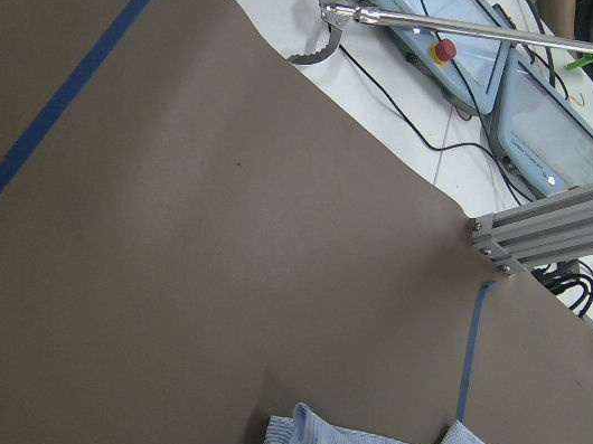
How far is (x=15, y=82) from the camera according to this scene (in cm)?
29.8

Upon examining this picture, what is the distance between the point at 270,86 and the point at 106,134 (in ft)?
0.483

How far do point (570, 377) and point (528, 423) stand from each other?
102 millimetres

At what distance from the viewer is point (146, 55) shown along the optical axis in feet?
1.173

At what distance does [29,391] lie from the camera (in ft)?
0.854

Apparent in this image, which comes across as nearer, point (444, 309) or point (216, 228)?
point (216, 228)

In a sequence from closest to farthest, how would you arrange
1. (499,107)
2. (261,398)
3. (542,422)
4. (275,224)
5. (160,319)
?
(160,319)
(261,398)
(275,224)
(542,422)
(499,107)

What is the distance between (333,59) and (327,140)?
0.774 feet

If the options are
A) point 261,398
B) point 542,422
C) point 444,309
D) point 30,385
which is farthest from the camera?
point 542,422

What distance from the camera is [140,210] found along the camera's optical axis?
1.062ft

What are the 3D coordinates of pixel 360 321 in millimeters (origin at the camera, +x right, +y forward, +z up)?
(50, 410, -78)

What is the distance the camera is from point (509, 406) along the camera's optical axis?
1.627ft

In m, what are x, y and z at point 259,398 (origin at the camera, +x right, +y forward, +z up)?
(-0.025, 0.338, -0.116)

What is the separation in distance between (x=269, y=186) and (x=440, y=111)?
0.442m

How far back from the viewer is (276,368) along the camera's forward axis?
1.155 ft

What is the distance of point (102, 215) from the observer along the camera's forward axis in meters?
0.308

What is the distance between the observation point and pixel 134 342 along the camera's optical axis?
0.983 feet

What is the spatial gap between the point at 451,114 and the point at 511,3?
1.351ft

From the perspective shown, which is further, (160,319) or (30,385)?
(160,319)

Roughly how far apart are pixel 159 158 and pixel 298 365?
0.560ft

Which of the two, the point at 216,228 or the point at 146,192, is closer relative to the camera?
the point at 146,192

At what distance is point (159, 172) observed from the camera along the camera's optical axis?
339 mm

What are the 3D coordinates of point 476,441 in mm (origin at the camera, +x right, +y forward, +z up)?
(152, 444, -186)
